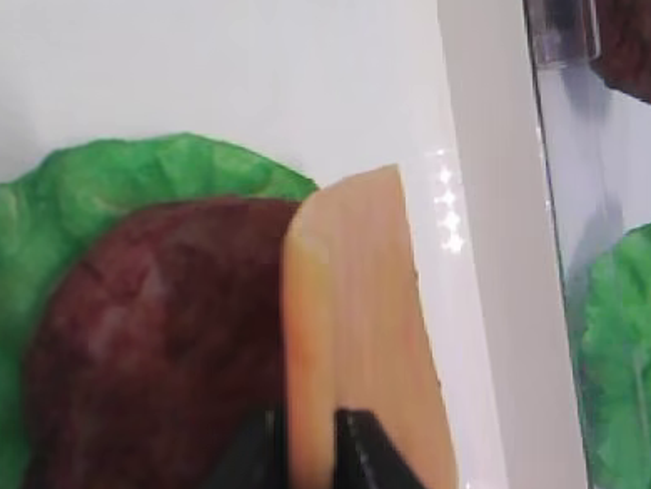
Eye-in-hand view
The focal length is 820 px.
How long would a straight line from point (518, 483) to the meat patty at (144, 374) be?
=> approximately 161 millimeters
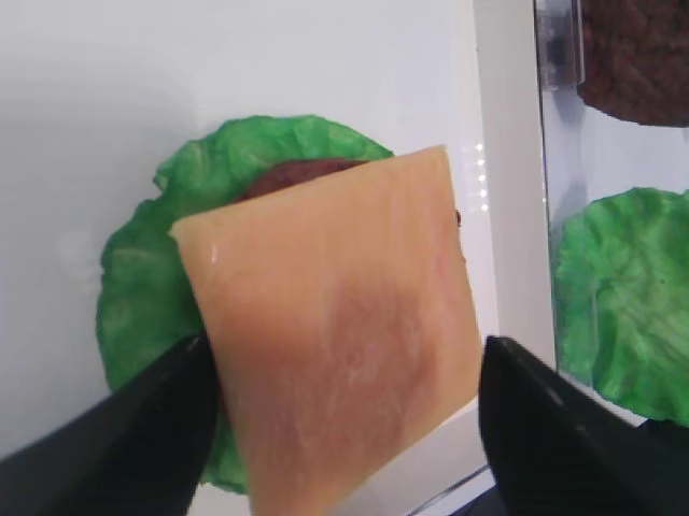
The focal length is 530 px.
How long would a straight line from point (220, 350) to the cheese at (335, 356) be?
=> approximately 31 millimeters
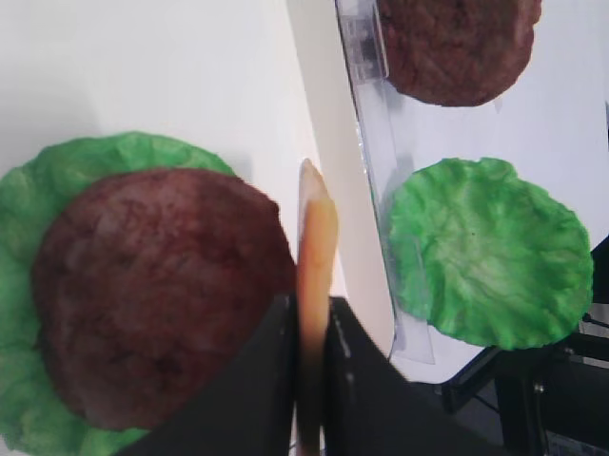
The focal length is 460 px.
How long would a straight line from point (16, 100) to the cheese at (314, 229) be?
=> approximately 129 millimeters
